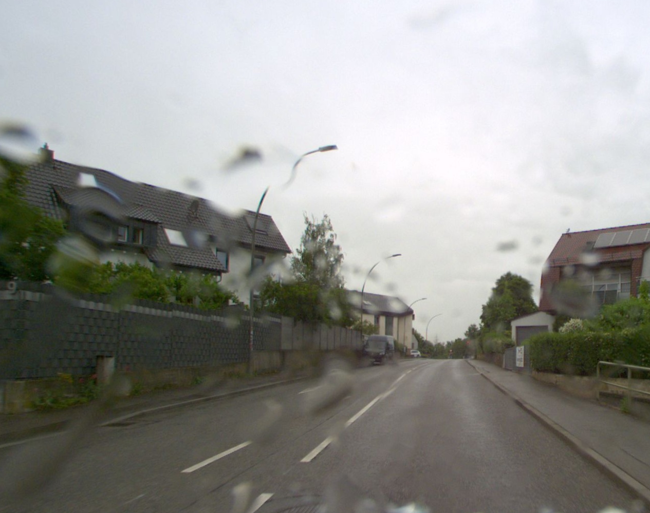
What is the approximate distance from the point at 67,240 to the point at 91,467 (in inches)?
396

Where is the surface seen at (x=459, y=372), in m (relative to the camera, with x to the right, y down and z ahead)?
(7.79, 6.54, 27.50)

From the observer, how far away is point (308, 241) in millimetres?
56860

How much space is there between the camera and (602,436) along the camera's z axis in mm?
6550

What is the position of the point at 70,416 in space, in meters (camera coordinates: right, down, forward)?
(-5.15, 3.40, 11.60)

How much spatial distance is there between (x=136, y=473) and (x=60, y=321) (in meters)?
7.41

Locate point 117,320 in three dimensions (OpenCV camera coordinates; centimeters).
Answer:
(-528, 180, 1482)

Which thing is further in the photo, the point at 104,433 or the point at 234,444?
the point at 104,433

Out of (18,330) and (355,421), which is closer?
(355,421)

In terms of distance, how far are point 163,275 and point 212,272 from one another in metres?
2.47

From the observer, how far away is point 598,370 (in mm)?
11053

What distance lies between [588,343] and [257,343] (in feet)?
49.2

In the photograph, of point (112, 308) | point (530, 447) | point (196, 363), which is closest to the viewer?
point (530, 447)

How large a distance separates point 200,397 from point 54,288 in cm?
478

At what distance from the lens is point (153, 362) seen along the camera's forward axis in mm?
16186

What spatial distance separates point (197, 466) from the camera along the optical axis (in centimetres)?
678

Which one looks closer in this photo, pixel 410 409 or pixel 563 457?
pixel 563 457

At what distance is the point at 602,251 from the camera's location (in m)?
32.7

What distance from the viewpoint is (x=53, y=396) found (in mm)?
12376

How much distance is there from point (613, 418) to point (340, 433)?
5.19 metres

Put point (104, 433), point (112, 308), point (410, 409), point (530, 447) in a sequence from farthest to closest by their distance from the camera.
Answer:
point (112, 308) > point (410, 409) > point (104, 433) > point (530, 447)

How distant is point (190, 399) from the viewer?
1481 centimetres

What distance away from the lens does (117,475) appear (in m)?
6.51
